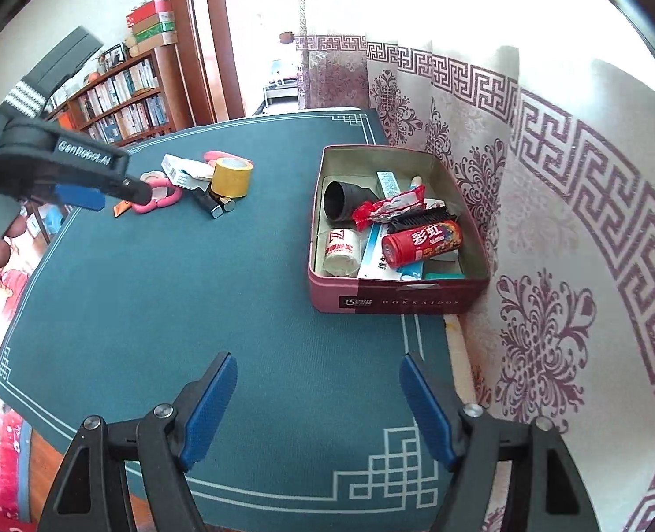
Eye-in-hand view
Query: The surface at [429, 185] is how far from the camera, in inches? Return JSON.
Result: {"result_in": 16.0}
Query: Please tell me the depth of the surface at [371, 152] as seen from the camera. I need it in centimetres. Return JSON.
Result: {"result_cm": 38.7}
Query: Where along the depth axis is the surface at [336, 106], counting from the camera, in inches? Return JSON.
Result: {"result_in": 26.7}
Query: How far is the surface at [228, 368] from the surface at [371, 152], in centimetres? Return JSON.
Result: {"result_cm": 37.5}
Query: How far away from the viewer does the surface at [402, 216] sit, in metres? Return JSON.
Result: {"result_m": 0.303}
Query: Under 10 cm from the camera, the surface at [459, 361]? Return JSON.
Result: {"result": false}
